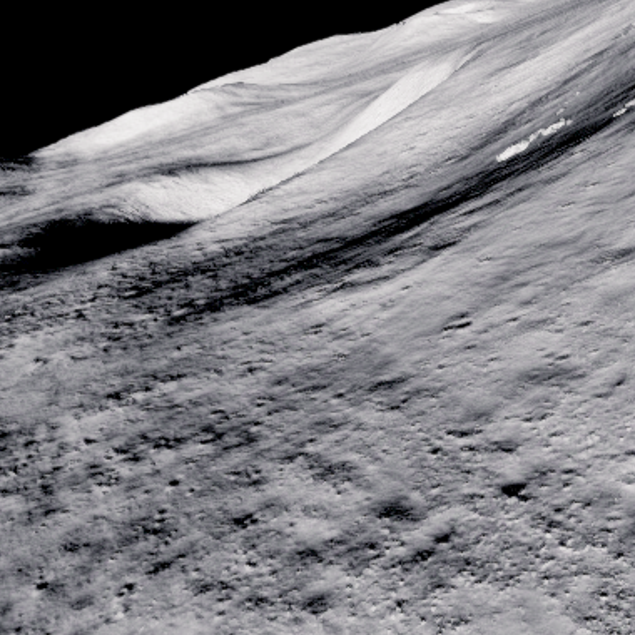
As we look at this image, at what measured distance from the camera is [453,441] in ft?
33.3

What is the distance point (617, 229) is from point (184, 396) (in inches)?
585

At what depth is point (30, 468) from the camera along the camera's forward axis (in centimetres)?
1966

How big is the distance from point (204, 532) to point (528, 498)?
23.0 ft

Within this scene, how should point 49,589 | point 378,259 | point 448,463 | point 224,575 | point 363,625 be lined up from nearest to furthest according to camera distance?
point 363,625 < point 448,463 < point 224,575 < point 49,589 < point 378,259

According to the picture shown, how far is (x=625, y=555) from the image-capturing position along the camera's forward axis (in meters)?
6.53

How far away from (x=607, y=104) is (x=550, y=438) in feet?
78.9

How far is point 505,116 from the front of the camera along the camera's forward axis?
42150mm

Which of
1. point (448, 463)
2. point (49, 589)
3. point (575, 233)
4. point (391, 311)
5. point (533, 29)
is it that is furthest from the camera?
point (533, 29)

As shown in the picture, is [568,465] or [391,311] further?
[391,311]

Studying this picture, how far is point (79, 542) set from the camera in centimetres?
1403

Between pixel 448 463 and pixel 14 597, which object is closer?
pixel 448 463

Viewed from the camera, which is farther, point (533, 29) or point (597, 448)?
point (533, 29)

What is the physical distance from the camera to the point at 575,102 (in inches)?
1248

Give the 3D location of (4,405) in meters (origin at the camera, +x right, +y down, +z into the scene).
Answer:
(-15.11, 4.31, 28.81)

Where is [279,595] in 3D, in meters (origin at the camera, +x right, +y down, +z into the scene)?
(-0.57, 4.71, 9.25)

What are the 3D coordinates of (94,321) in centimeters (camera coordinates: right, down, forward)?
(-1481, 27, 3895)

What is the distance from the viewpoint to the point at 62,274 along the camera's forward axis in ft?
201

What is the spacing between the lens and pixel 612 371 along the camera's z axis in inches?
365

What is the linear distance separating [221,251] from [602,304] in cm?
3913

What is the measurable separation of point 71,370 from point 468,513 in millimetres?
26189

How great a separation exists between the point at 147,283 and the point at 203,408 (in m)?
29.1

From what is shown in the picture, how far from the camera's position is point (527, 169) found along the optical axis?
2289 cm
